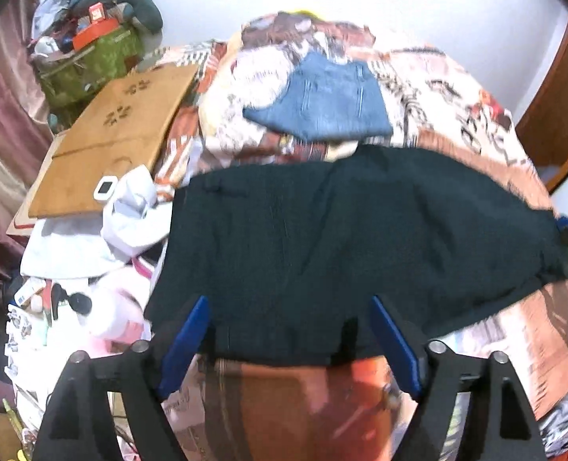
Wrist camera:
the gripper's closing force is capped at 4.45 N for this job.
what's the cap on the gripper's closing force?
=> the closing force is capped at 4.45 N.
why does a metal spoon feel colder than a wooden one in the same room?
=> metal conducts heat away from your hand faster than wood does.
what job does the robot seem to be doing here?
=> folding or spreading out clothes
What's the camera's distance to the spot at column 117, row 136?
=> 38.1 centimeters
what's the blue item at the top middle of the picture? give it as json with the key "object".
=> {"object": "folded denim garment"}
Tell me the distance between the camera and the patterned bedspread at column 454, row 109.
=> 36.4 centimeters
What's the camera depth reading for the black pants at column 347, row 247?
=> 20.3 centimeters
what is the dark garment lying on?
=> a patterned cover
